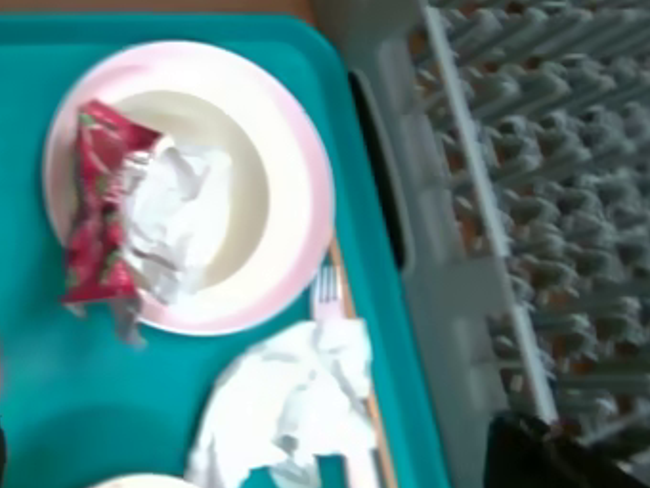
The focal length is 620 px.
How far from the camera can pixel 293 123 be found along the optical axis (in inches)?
16.56

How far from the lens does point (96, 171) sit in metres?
0.28

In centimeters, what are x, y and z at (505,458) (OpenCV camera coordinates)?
(2.6, 3.1, 9.5)

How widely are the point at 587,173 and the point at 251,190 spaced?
1.045 ft

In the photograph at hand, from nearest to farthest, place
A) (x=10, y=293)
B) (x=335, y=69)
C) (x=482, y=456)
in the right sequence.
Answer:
(x=10, y=293) → (x=482, y=456) → (x=335, y=69)

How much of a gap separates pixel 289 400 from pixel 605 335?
0.952 feet

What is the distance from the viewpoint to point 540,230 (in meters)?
0.52

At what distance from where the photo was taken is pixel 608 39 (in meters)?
0.60

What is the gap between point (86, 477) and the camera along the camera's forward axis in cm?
33.1

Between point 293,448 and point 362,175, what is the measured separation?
0.630ft

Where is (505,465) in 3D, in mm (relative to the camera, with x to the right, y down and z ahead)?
(26, 32, 95)

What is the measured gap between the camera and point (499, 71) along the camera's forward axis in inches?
20.88

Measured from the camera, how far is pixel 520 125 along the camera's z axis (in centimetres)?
53.1

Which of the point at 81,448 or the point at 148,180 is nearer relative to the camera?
the point at 148,180

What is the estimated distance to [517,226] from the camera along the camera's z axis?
0.52 meters

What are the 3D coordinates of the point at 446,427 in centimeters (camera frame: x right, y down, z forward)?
(7.9, 12.2, 43.5)

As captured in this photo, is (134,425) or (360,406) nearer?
(134,425)

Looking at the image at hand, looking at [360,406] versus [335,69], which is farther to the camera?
[335,69]

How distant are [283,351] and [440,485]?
14.5cm

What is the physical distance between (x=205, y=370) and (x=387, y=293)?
5.47 inches

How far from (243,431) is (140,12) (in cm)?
27.6

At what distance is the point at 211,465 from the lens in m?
0.35

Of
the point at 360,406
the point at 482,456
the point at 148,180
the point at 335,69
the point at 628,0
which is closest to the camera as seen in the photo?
the point at 148,180
